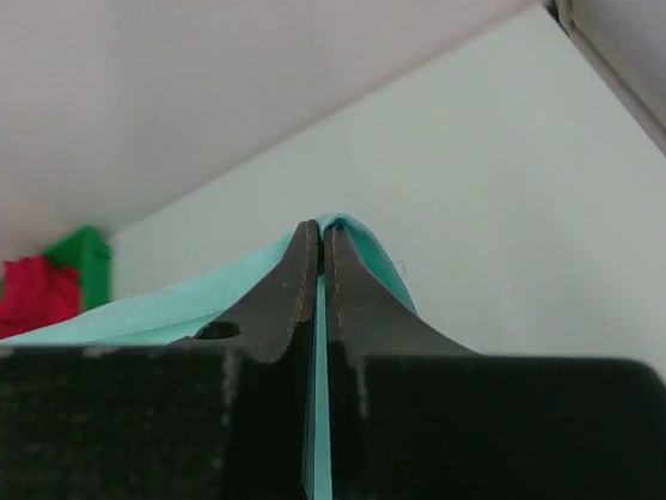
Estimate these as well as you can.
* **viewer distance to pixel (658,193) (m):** 0.503
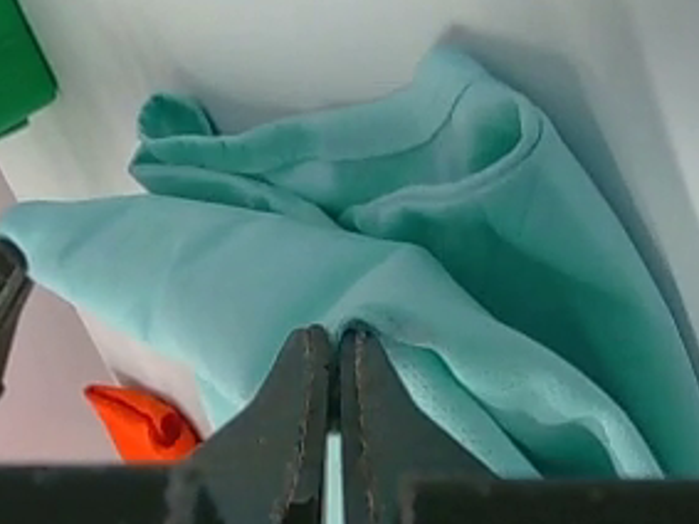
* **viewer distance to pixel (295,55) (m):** 0.275
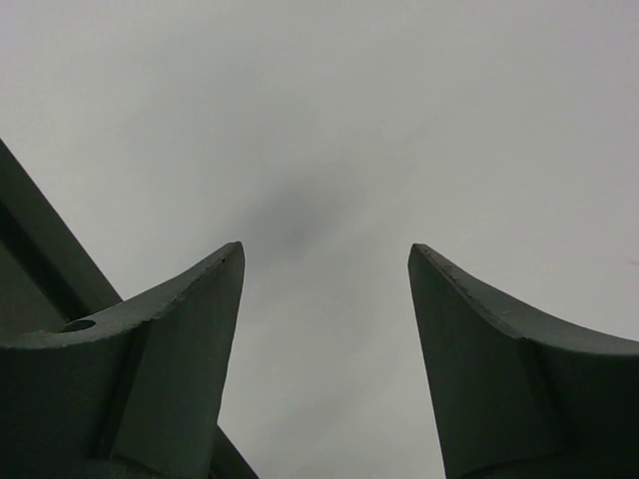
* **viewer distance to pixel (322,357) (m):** 0.311
